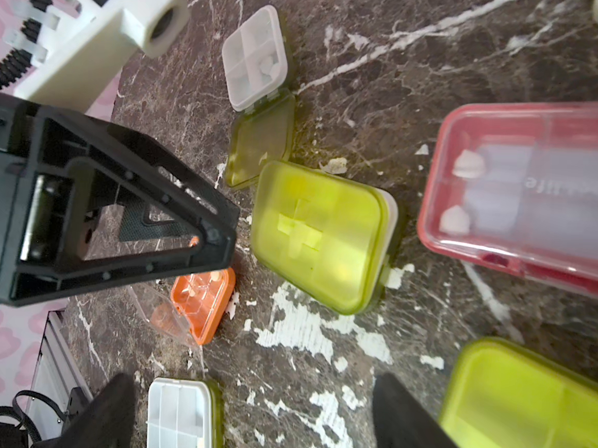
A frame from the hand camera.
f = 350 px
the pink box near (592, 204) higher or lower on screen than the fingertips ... Higher.
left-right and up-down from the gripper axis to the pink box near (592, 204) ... Right by 12.4 cm / up by 2.9 cm.
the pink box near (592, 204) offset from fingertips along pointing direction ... 5.0 cm.
